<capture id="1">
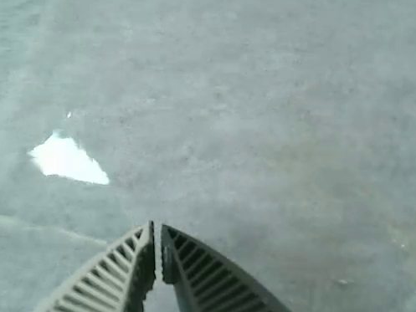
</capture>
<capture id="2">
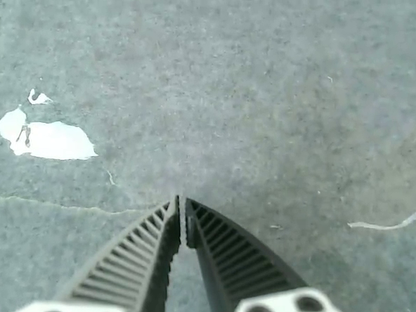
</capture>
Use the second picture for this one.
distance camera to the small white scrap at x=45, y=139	0.200 m.
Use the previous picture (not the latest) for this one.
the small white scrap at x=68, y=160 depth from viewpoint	0.205 m.
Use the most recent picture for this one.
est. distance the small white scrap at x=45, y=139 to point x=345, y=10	0.232 m.
